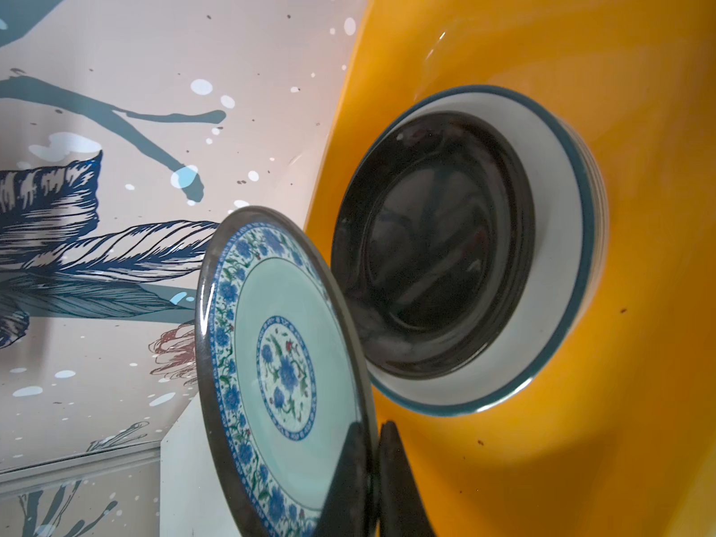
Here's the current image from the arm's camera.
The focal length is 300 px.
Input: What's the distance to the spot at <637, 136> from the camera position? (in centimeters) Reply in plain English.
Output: The distance from the camera to the spot at <637, 136> is 15.2 centimeters.
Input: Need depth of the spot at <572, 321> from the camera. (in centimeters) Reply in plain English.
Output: The camera is separated from the spot at <572, 321> by 12.1 centimeters.
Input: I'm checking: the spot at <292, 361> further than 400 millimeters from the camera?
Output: No.
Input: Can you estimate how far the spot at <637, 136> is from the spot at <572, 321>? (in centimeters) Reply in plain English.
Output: Between the spot at <572, 321> and the spot at <637, 136>, the distance is 11.0 centimeters.
